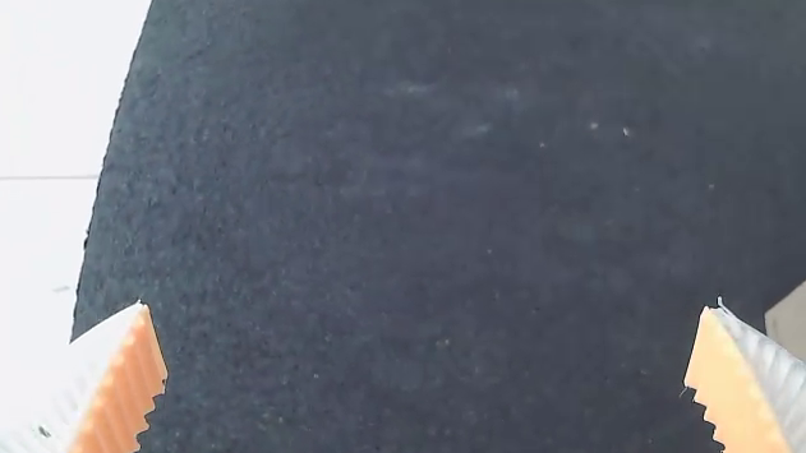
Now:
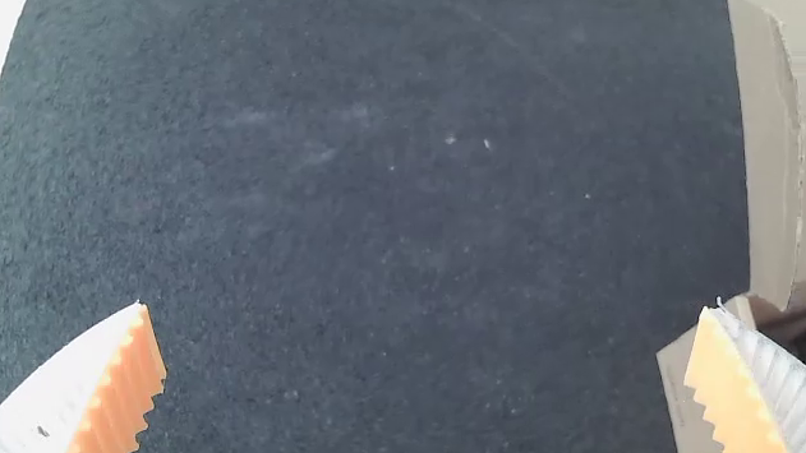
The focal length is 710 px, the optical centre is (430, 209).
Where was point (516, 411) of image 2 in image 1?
[647, 372]
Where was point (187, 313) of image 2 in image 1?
[345, 264]
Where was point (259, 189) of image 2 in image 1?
[419, 154]
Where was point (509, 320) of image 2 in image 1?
[644, 290]
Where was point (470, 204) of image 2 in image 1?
[613, 183]
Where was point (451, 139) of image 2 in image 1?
[595, 125]
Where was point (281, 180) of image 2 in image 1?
[440, 147]
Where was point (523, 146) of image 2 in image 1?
[658, 134]
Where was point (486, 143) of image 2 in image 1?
[625, 131]
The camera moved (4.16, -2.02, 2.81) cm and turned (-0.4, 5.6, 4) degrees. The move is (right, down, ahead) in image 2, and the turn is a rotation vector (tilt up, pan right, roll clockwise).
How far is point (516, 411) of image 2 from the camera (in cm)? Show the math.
In image 1: (647, 372)
Lens distortion: too large to triangulate
Depth ~ 31.5 cm
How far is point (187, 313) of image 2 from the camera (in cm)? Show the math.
In image 1: (345, 264)
Lens distortion: too large to triangulate
Depth ~ 31.8 cm
